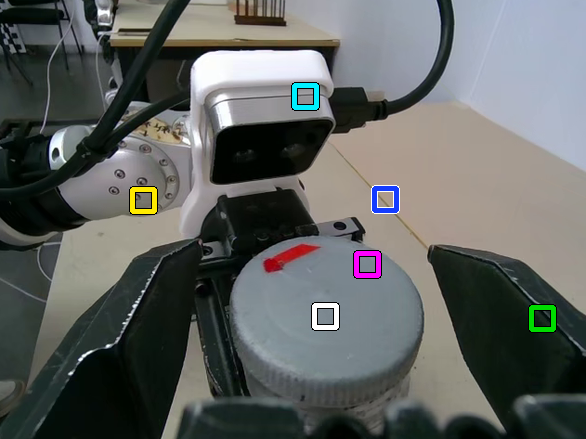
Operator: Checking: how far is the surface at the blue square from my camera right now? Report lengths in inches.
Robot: 20.0
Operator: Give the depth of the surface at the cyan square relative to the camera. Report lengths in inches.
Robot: 4.7
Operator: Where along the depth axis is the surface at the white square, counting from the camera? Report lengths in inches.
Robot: 3.5
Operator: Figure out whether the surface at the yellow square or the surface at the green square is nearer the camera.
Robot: surface at the green square
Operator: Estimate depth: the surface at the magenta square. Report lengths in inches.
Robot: 4.1
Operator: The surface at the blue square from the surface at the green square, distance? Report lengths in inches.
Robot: 17.9
